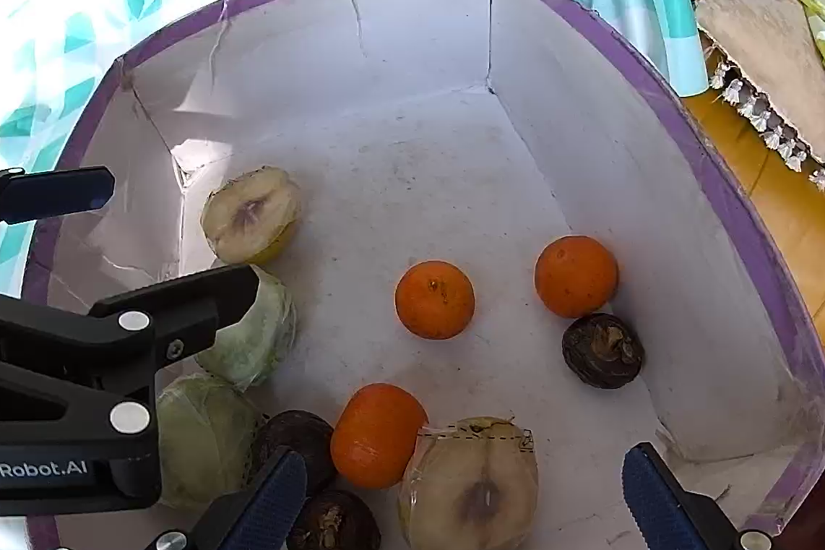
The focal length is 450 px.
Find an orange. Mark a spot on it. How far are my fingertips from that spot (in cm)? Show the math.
Where the fingertips would meet: at (469, 456), depth ≈ 12.9 cm
Orange: at (373, 442), depth ≈ 16.7 cm
Forward = object depth - fingertip depth = 16.7 - 12.9 = 3.8 cm
Right of the fingertips ≈ -3.7 cm
Down from the fingertips ≈ 0.6 cm
Distance = √(forward² + right² + down²) = √(3.8² + (-3.7)² + 0.6²) = 5.3 cm
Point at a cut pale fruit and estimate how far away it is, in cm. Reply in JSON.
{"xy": [252, 214], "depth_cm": 21.9}
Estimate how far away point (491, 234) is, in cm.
24.7
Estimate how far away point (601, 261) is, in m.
0.201
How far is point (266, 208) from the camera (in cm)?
22.0
